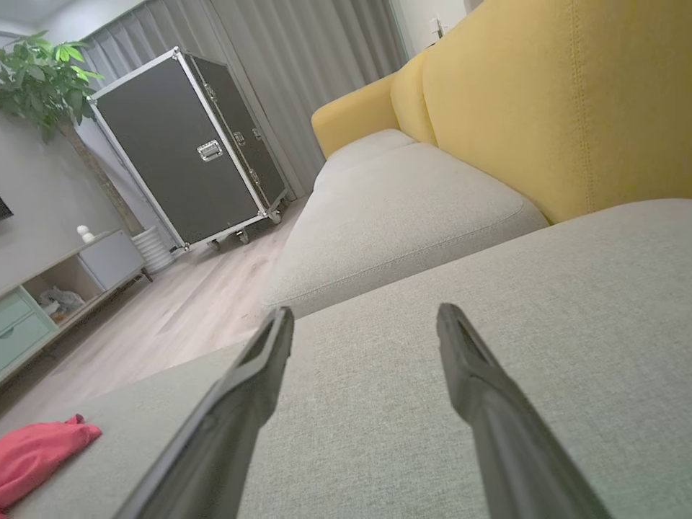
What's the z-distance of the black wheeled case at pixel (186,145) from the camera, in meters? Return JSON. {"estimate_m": 2.503}
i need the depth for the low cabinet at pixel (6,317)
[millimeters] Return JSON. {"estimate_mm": 1854}
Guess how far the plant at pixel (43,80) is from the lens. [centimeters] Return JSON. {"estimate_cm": 260.0}
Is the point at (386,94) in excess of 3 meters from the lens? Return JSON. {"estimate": false}
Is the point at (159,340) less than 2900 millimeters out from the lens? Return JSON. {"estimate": true}
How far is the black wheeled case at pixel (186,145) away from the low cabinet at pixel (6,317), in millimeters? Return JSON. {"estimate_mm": 1435}
